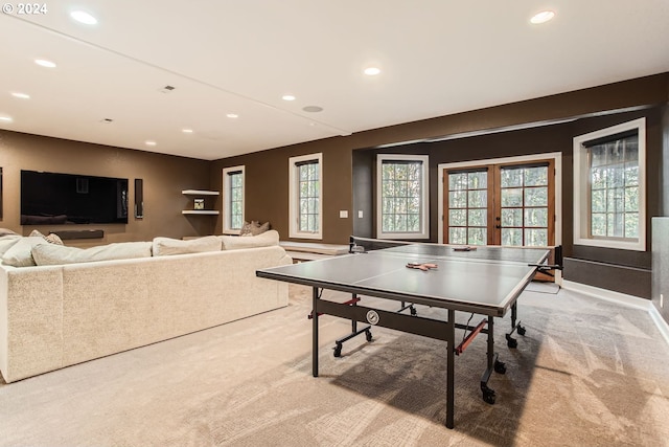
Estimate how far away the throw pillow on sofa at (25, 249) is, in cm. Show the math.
Opposite edges: (3, 263), (47, 241)
Physical size: about 34.5 cm
Apparent size = sqrt((47 - 3)^2 + (263 - 241)^2) = 49 px
Focal length: about 340 px
Depth = focal length * physical size / apparent size = 340 * 34.5 / 49 = 239.4 cm
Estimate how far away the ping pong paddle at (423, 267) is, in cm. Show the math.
Opposite edges: (405, 266), (437, 267)
Physical size: about 21.1 cm
Apparent size = sqrt((437 - 405)^2 + (267 - 266)^2) = 32 px
Depth = focal length * physical size / apparent size = 340 * 21.1 / 32 = 224.2 cm
